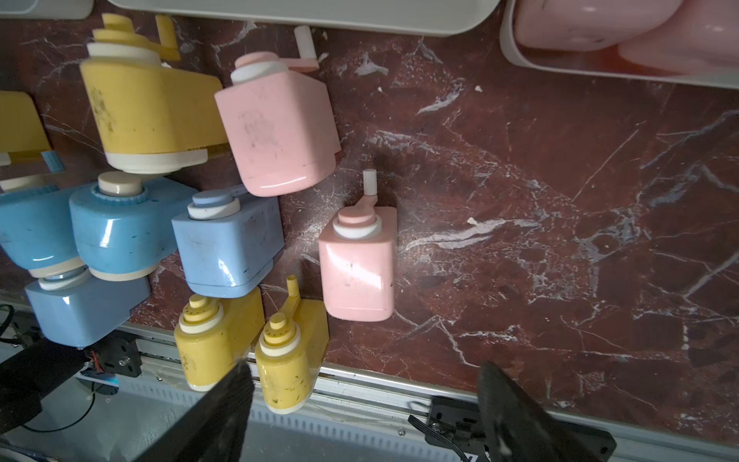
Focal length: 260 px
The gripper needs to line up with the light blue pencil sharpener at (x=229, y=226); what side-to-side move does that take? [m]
left: 0.098
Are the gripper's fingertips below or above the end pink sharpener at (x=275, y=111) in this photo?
below
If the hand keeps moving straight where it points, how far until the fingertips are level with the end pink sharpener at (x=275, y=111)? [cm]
10.0
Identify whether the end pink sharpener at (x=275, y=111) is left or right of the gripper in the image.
left
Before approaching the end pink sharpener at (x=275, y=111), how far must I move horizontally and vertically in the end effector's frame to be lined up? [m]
left: 0.052, up: 0.077
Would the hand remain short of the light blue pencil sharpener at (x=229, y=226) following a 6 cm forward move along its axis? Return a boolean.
true
